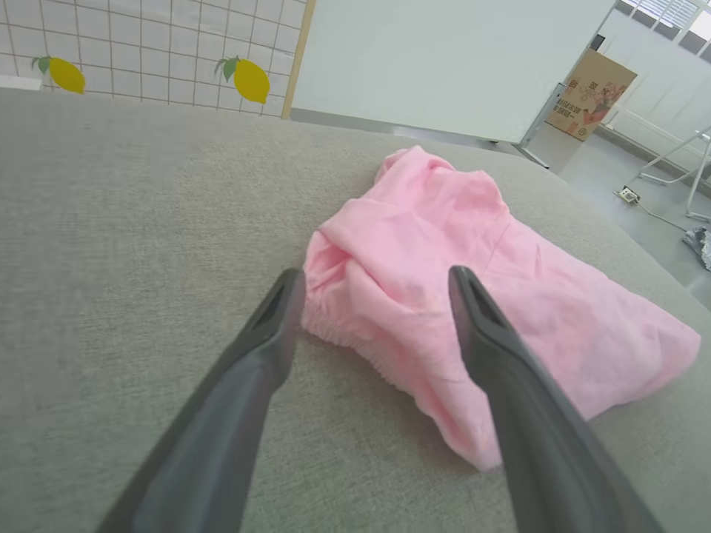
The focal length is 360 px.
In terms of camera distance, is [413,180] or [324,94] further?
[324,94]

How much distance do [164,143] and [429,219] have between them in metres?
0.195

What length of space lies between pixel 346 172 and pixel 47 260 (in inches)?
8.45

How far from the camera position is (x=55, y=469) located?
11.7 cm

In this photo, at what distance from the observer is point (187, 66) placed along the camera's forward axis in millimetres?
708

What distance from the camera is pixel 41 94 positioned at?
0.834ft

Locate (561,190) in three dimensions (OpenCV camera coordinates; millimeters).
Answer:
(301, -112, 518)

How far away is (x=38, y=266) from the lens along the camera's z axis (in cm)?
15.9

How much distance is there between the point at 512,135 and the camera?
1.539 meters

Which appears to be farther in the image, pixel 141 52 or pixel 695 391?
pixel 141 52

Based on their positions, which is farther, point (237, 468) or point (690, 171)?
point (690, 171)

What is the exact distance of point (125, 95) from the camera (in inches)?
27.55

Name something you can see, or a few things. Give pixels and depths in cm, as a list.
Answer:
- cardboard box [590,93]: 235.0 cm

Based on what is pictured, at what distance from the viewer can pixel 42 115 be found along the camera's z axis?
0.237m

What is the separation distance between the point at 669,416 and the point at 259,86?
2.829 ft

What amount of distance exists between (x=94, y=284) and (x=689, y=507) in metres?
0.334

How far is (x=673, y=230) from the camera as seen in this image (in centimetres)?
190.1

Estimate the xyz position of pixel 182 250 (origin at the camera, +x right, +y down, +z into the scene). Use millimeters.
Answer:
(-92, -9, 192)
